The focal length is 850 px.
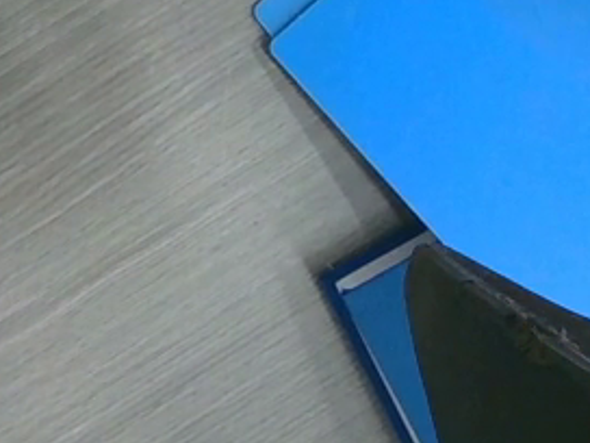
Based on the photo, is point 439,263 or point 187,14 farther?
point 187,14

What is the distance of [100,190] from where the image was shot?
1.167ft

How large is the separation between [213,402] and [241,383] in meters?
0.016

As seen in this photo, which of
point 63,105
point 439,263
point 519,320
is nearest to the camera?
point 519,320

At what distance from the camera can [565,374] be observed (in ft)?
0.326

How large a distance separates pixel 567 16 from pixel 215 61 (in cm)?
14.8

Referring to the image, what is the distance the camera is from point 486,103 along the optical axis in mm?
364

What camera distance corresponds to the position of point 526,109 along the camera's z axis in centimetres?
36.5

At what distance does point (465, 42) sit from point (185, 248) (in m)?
0.147

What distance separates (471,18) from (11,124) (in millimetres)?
197

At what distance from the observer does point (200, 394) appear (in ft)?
1.283

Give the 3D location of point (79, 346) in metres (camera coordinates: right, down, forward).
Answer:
(-0.095, 0.055, 0.370)

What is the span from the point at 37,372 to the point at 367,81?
0.622ft

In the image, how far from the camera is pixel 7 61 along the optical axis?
1.090 ft

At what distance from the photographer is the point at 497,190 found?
0.364 metres

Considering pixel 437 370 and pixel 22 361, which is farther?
pixel 22 361

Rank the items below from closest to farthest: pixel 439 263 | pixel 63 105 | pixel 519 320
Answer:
pixel 519 320
pixel 439 263
pixel 63 105

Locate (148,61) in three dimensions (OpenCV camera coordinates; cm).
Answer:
(-6.1, -6.7, 34.8)

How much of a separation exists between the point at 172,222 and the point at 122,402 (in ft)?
0.280

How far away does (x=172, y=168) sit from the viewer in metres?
0.362

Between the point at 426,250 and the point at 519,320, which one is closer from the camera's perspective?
the point at 519,320

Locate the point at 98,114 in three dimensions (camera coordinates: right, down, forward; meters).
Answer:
(-0.082, -0.045, 0.348)

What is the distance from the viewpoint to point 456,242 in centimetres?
36.2
